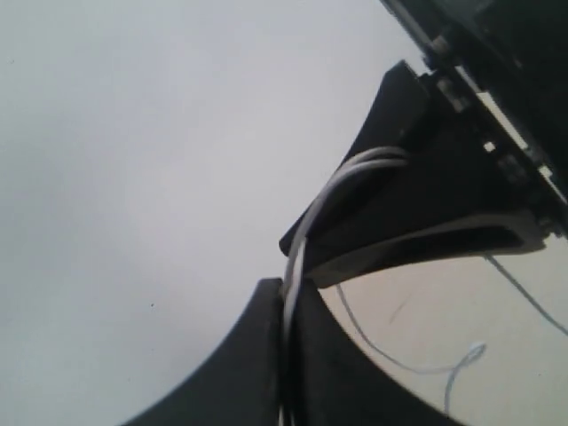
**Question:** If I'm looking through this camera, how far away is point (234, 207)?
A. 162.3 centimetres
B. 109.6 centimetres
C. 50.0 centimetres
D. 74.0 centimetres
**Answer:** C

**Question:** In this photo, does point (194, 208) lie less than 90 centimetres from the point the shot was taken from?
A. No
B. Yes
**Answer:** B

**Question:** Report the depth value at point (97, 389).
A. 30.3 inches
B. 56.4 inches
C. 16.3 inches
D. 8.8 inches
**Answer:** C

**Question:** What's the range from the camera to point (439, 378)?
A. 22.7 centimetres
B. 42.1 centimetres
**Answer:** B

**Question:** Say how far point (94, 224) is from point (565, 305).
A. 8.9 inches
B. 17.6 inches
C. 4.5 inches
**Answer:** B

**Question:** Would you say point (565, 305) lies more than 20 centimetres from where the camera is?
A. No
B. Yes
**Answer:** B

